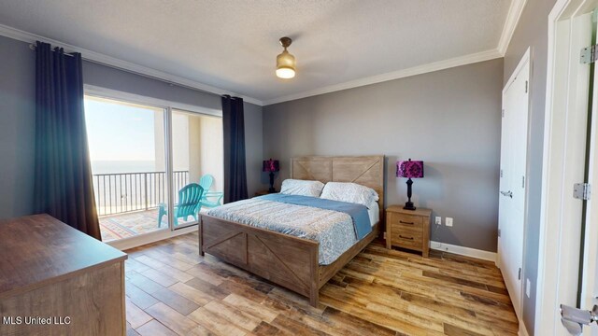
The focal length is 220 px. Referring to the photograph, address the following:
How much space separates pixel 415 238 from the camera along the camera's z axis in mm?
2941

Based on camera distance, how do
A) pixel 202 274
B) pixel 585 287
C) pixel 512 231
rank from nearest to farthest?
pixel 585 287 < pixel 512 231 < pixel 202 274

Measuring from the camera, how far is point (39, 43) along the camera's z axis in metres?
2.40

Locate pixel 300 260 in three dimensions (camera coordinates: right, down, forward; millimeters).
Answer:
(13, 864, 2066)

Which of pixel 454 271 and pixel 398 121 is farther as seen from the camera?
pixel 398 121

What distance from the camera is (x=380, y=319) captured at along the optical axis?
1.81m

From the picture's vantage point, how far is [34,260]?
1.02m

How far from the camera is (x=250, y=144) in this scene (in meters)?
4.90

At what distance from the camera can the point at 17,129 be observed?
2342 millimetres

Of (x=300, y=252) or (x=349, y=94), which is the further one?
(x=349, y=94)

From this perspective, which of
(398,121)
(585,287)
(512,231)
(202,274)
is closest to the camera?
(585,287)

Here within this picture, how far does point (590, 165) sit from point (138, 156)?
5.83 m

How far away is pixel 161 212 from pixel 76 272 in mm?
3395

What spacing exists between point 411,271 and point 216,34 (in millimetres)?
3400

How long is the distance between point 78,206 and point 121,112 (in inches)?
82.1

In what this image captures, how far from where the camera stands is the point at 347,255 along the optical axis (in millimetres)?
2504

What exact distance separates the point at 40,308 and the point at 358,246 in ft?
8.59

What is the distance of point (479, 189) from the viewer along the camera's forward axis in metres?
2.85

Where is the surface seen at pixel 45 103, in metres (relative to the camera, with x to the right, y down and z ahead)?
(-2.78, -0.71, 2.44)

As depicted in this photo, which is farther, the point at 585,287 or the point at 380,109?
the point at 380,109

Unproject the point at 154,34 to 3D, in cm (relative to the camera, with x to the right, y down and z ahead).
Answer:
(-152, -142, 235)

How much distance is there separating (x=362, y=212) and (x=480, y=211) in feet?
4.99

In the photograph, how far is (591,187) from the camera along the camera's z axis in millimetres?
1021
